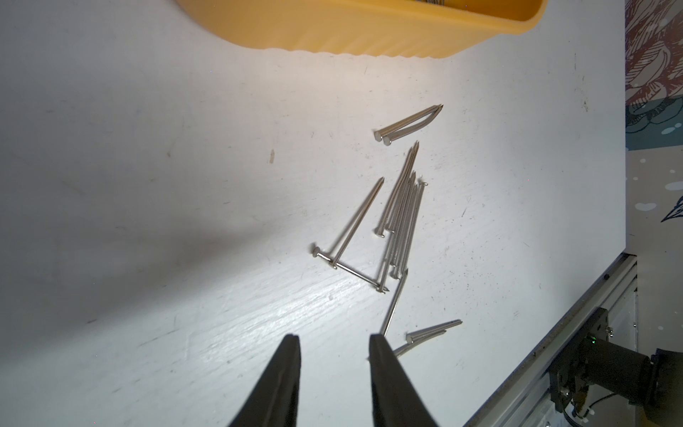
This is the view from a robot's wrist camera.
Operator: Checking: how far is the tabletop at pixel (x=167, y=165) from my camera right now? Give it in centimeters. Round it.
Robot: 12 cm, roughly.
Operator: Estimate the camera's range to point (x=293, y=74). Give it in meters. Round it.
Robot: Point (x=293, y=74) sits about 0.15 m away.
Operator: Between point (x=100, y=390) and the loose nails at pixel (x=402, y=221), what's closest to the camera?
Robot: That would be point (x=100, y=390).
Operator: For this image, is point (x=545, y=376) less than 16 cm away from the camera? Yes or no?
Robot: no
